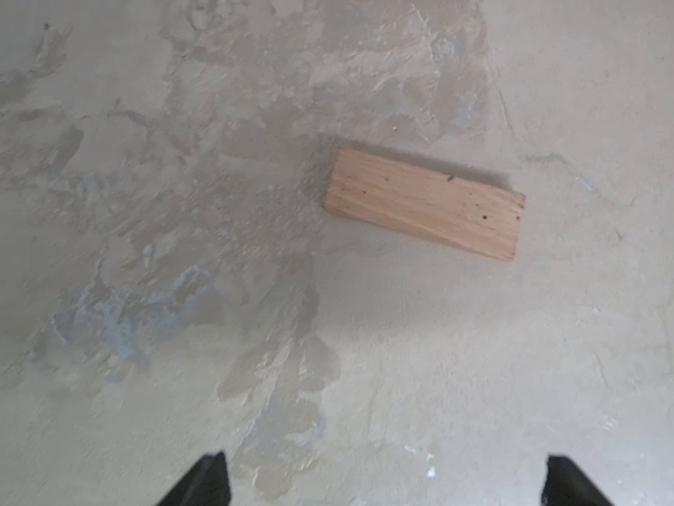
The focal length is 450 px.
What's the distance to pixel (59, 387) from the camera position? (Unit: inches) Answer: 8.1in
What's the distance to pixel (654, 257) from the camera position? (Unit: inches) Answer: 6.7in
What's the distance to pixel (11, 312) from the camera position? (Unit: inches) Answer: 8.2in
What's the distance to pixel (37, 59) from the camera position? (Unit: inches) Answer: 8.3in
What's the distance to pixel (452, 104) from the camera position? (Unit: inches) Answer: 7.2in
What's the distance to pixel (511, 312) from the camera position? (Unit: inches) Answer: 7.0in
